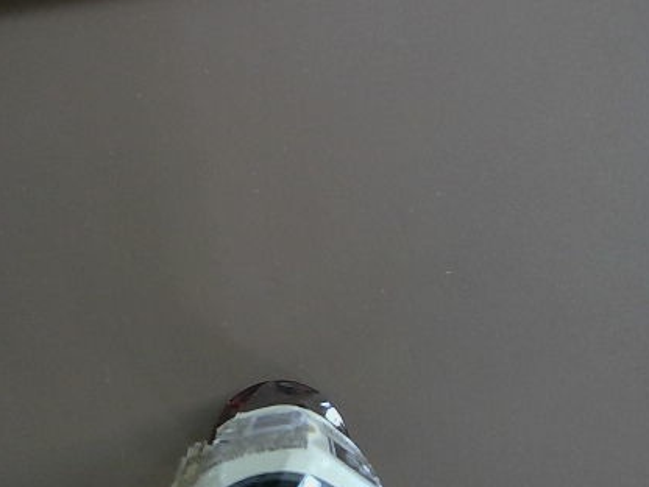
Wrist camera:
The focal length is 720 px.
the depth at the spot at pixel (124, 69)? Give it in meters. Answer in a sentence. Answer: From where the picture was taken, the spot at pixel (124, 69) is about 0.357 m away.
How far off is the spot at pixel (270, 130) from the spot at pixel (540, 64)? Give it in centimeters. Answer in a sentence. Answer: The distance separating the spot at pixel (540, 64) and the spot at pixel (270, 130) is roughly 13.9 cm.
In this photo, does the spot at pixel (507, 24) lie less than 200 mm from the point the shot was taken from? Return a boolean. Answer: false
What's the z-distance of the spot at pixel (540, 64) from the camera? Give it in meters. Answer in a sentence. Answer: The spot at pixel (540, 64) is at a depth of 0.370 m.
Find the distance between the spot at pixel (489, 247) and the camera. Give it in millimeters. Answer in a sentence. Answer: Looking through the camera, the spot at pixel (489, 247) is about 361 mm away.
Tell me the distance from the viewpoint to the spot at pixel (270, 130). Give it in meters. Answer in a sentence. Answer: The z-distance from the camera to the spot at pixel (270, 130) is 0.359 m.
